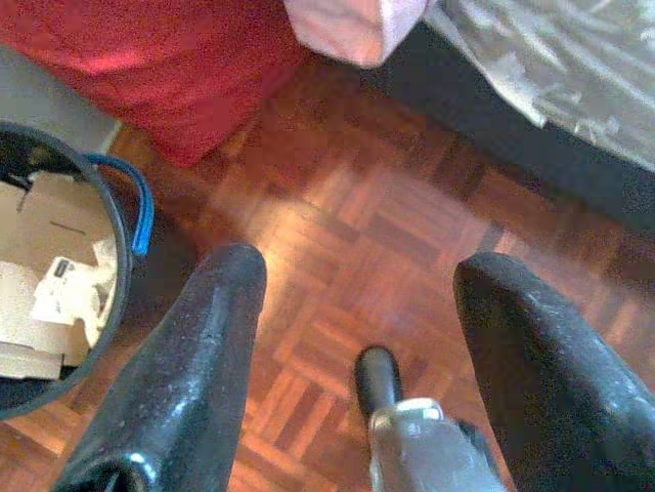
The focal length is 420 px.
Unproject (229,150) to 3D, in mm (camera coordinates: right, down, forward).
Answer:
(-176, -172, 724)

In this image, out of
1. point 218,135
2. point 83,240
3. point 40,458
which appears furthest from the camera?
point 40,458

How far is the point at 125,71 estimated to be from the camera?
0.448 meters

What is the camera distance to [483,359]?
3.47 inches

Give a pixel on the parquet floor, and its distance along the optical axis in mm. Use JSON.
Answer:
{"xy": [359, 236], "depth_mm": 700}

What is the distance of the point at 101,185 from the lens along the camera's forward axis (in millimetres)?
435

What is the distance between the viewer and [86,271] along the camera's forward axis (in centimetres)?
55.1

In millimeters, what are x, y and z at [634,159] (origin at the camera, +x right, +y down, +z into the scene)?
(376, -110, 503)

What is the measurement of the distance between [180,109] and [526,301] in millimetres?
551

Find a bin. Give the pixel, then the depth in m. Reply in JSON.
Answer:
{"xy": [52, 277], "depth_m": 0.552}

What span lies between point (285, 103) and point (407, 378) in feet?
1.684

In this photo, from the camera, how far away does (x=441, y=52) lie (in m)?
0.520

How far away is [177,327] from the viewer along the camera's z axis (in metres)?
0.065

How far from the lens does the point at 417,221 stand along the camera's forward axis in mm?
693

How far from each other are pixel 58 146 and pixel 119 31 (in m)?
0.139

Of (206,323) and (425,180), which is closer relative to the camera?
(206,323)

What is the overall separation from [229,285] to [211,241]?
0.675 metres

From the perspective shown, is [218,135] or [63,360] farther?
[218,135]

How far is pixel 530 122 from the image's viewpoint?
21.45 inches
